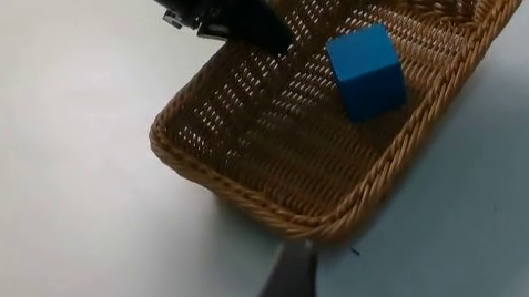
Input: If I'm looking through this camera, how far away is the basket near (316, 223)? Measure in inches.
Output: 17.4 in.
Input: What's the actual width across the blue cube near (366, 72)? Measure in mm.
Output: I'd say 53 mm.
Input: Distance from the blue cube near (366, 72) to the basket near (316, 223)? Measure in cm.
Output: Roughly 15.1 cm in a straight line.
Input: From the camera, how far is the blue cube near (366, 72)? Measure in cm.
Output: It's roughly 54.3 cm from the lens.
